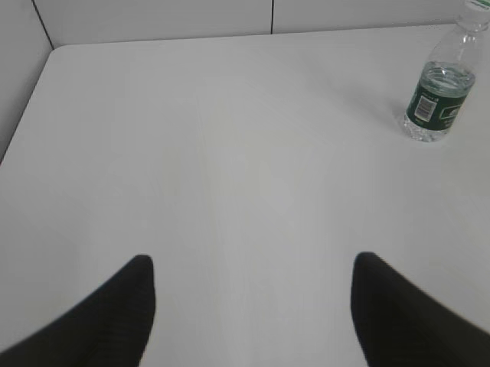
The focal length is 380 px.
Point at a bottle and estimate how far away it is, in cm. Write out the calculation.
Position in the image: (446, 82)
Endpoints: (428, 58), (474, 80)
Apparent size = sqrt((474 - 428)^2 + (80 - 58)^2) = 51 px
Actual size: about 5.8 cm
Depth = focal length * actual size / apparent size = 380 * 5.8 / 51 = 43.2 cm
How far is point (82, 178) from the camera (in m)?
0.477
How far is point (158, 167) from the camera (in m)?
0.486
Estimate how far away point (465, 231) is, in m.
0.416
